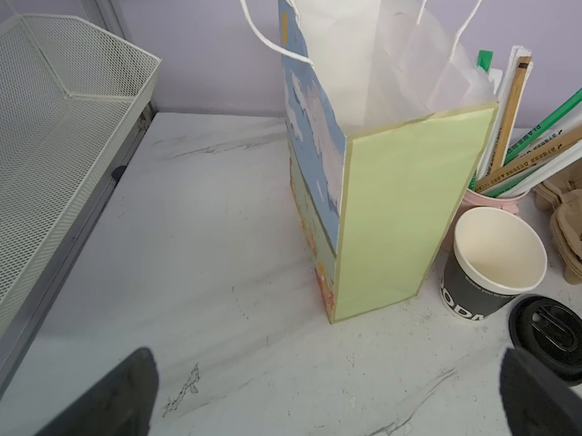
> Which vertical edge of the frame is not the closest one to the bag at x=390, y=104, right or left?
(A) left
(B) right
(A) left
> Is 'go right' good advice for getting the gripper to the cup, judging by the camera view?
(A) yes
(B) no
(A) yes
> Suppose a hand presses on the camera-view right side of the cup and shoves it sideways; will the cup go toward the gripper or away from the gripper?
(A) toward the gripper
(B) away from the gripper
(A) toward the gripper
